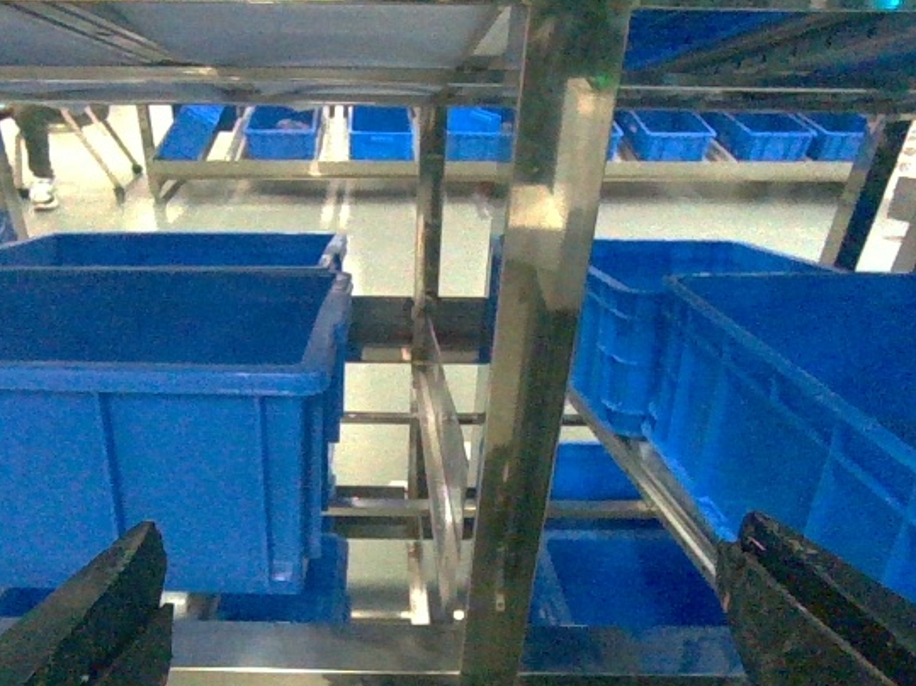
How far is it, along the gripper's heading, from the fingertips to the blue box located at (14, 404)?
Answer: roughly 28.7 centimetres
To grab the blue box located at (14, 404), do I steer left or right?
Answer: left
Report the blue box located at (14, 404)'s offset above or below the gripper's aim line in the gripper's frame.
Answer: 16.5 centimetres down
